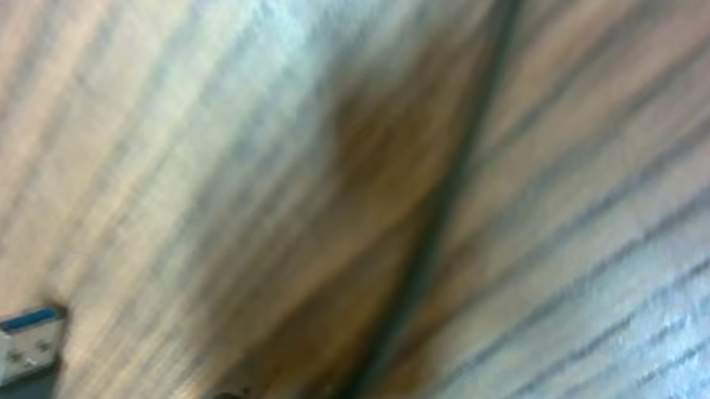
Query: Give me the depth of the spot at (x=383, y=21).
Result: Around 0.083 m.
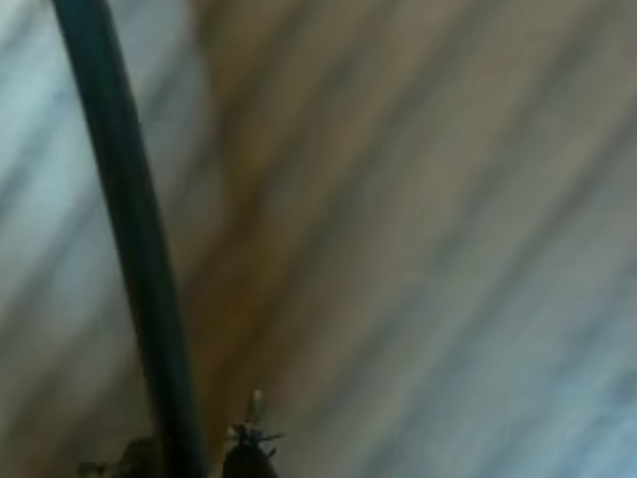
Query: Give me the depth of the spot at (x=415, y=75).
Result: Around 0.099 m.
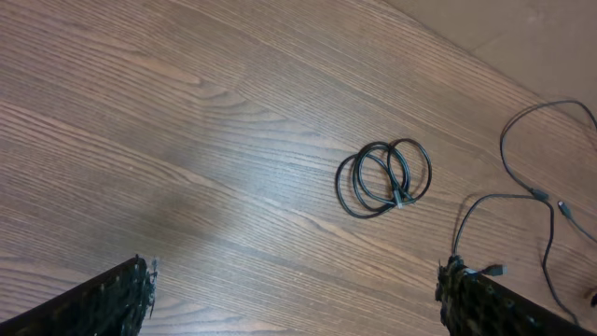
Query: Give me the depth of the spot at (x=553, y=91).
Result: Around 0.566 m.
